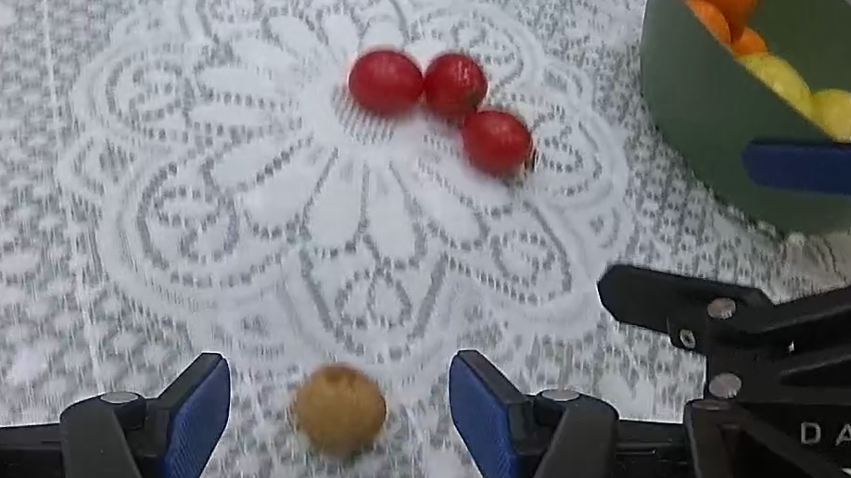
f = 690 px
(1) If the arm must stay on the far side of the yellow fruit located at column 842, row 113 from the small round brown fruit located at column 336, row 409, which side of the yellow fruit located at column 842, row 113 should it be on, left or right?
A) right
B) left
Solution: A) right
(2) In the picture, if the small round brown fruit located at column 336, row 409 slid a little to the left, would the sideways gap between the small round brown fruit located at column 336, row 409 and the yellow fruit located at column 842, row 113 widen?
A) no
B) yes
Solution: B) yes
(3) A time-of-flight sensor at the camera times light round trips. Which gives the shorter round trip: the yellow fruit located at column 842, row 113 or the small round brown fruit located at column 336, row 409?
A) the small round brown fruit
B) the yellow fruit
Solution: A) the small round brown fruit
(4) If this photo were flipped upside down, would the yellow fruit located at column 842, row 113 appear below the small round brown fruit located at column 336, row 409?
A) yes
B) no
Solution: A) yes
